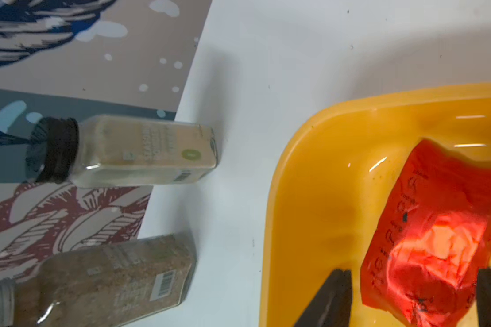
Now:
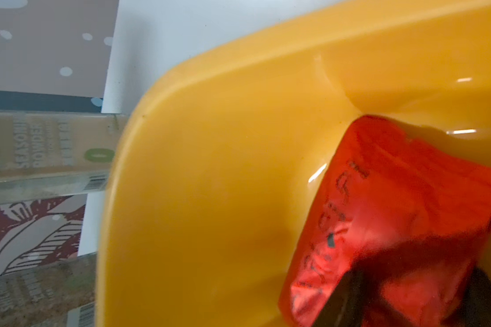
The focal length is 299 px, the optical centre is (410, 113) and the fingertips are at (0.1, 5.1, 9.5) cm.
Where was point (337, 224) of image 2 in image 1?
[409, 207]
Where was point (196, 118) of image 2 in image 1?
[334, 130]
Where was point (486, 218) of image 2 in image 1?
out of view
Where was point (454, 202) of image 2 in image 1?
[478, 192]
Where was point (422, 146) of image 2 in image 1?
[456, 160]
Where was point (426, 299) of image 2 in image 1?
[464, 245]
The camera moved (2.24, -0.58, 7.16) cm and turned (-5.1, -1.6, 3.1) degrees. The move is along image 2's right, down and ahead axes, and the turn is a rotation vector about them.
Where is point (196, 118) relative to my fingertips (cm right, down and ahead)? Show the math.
In image 1: (334, 130)
Lens distortion: small
Corrected for the turn = (334, 130) rotated by (5.1, 1.6, -3.1) degrees = (343, 107)
Parallax in x = 343 - 196 = 147 px
Pixels from centre = 343 - 410 = -67 px
Depth = (focal length * move right - pixels from centre * move ahead) / parallax = (299 * 2.24 - (-67) * 7.16) / 147 = (669.76 - (-479.72)) / 147 = 1149.48 / 147 = 7.8 cm
Right of the camera = (x - centre x) * depth / focal length = (196 - 410) * 7.8 / 299 = -5.6 cm
Down from the camera = (y - centre y) * depth / focal length = (118 - 113) * 7.8 / 299 = 0.1 cm
From the fingertips = (right, down, depth) - fingertips = (-5.6, 0.1, 7.8) - (0.1, 5.1, 9.5) = (-5.7, -5.0, -1.7) cm
Between the fingers? no
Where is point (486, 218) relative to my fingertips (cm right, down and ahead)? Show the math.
In image 1: out of view, so can't triangulate
Depth: about 8.1 cm
Right of the camera: about 2.1 cm
Down from the camera: about 2.7 cm
From the fingertips = (right, down, depth) - fingertips = (2.1, 2.7, 8.1) - (0.1, 5.1, 9.5) = (2.0, -2.4, -1.4) cm
Between the fingers? no
